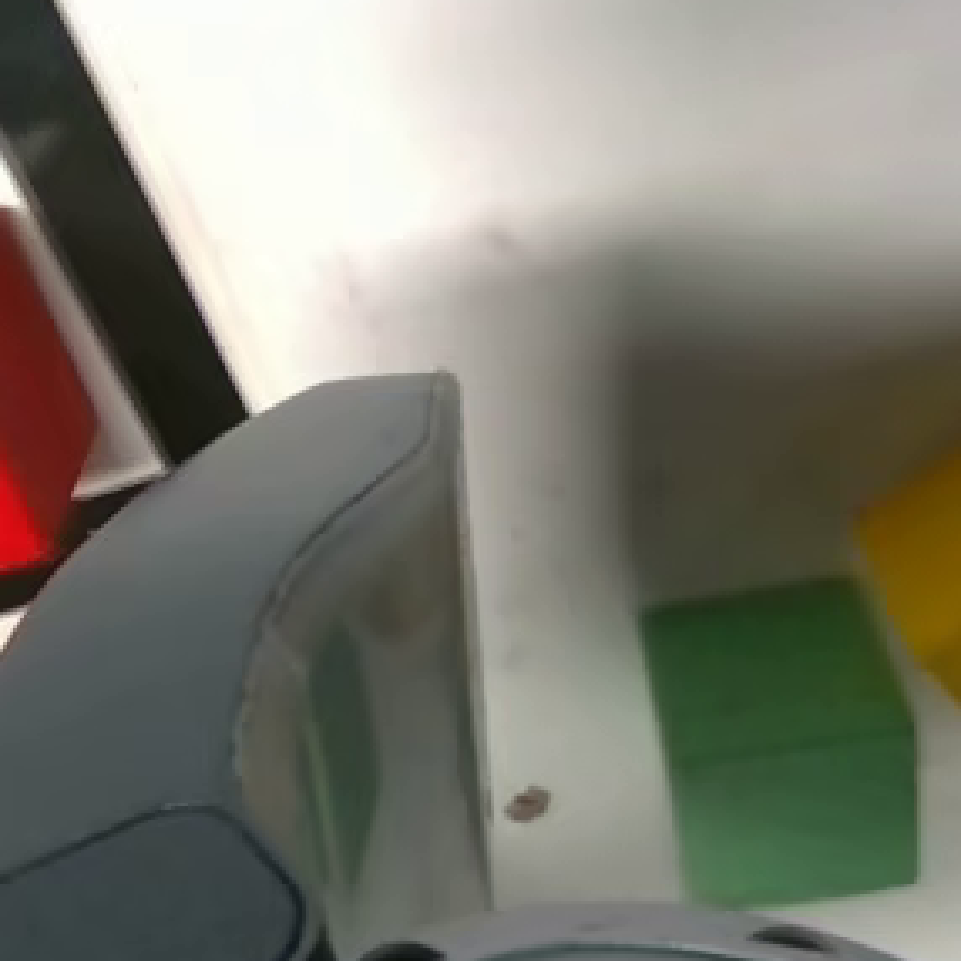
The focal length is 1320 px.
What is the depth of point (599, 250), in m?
0.204
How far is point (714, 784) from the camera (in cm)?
21.1
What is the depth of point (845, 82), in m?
0.191
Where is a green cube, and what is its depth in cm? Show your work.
Position in the image: (781, 707)
Opposite edges: (761, 592), (816, 899)
Span in pixels = sqrt((816 - 761)**2 + (899 - 592)**2) = 312 px
Physical span ~ 5.4 cm
Depth = focal length * physical span / span in pixels = 1320 * 5.4 / 312 = 22.8 cm
